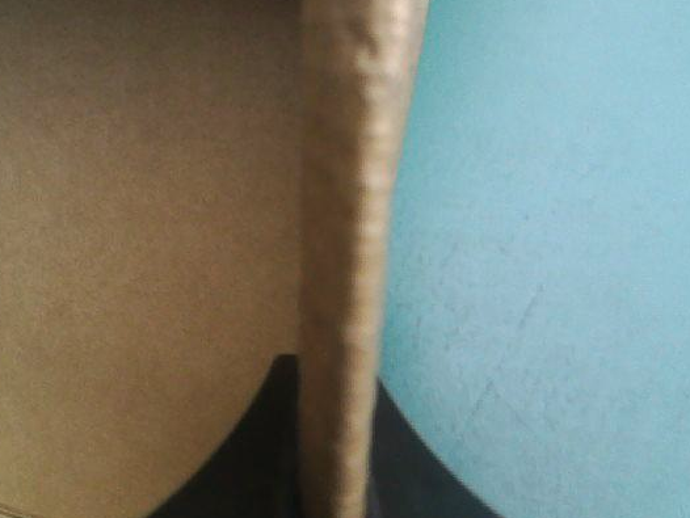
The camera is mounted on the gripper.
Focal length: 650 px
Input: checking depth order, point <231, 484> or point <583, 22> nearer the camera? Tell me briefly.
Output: Point <231, 484>.
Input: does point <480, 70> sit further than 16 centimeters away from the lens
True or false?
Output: True
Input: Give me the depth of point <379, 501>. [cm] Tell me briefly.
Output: Somewhere near 7.5 centimeters.
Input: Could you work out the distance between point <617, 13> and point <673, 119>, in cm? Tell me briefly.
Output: About 7.2 centimeters.
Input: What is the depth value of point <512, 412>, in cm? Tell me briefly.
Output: About 31.9 centimeters from the camera.
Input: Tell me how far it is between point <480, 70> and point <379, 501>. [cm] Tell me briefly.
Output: It's about 33.2 centimeters.
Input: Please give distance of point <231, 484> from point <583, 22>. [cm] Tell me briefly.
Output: 37.1 centimeters or so.
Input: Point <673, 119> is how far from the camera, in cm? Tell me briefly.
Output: It's about 35.8 centimeters away.
